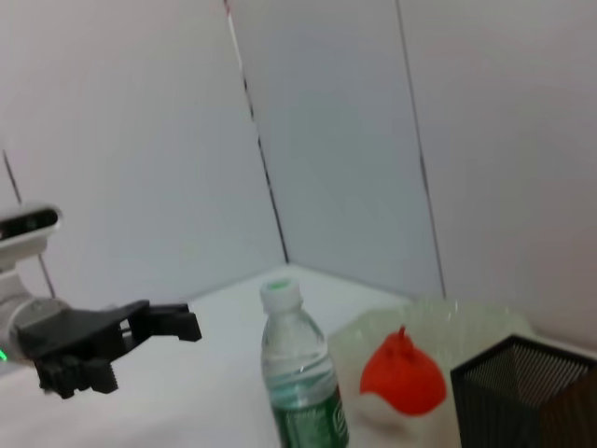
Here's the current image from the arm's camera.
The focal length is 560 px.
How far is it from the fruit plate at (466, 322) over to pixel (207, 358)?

34.2 cm.

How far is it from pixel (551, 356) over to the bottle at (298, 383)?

18.9 cm.

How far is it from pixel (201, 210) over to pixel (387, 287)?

35.6 cm.

